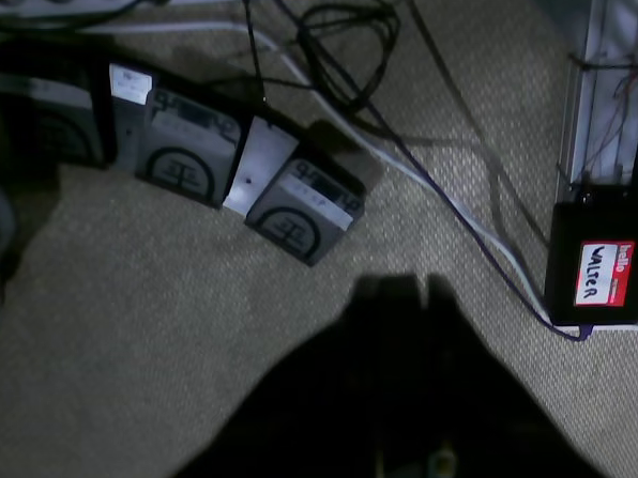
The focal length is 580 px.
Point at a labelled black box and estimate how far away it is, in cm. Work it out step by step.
Pixel: (604, 261)
Edges: (604, 201), (604, 324)
Apparent size = 324 - 201 = 123 px
Actual size: about 12.9 cm
Depth = focal length * actual size / apparent size = 580 * 12.9 / 123 = 60.8 cm
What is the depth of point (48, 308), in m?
0.74
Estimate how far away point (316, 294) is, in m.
0.72
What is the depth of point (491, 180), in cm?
62.4
